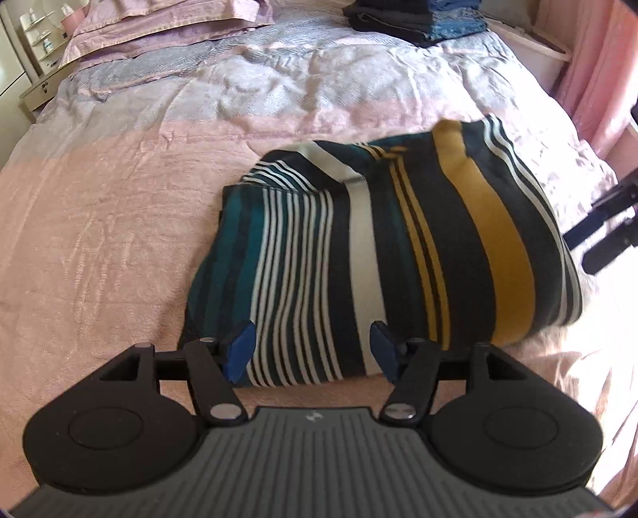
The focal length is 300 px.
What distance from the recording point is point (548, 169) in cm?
30.0

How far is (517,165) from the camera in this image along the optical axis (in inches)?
8.41

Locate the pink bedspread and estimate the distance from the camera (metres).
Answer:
(100,240), 0.313 metres

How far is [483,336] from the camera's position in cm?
16.9

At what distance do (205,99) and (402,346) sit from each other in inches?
20.35

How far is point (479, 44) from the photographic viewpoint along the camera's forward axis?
504 millimetres

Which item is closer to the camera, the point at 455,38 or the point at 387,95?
the point at 387,95

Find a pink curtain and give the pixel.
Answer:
[597, 60]

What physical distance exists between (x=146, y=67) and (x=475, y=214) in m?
0.845

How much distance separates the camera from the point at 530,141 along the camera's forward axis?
0.330 metres

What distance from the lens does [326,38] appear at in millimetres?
543

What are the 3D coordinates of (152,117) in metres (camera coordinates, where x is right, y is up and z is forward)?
(-0.300, 0.263, 0.448)

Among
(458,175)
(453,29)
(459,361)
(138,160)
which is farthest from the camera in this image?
(453,29)

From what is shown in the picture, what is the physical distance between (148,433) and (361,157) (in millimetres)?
274

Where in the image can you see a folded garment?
(359, 255)

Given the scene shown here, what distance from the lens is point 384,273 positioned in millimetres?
203

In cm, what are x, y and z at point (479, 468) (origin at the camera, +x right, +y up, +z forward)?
(3.3, -4.2, 4.2)

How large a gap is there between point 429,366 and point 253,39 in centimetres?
75.2

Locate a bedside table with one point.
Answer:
(36,91)

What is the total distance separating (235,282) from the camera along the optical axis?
24.4 centimetres

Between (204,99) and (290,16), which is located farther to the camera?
(290,16)
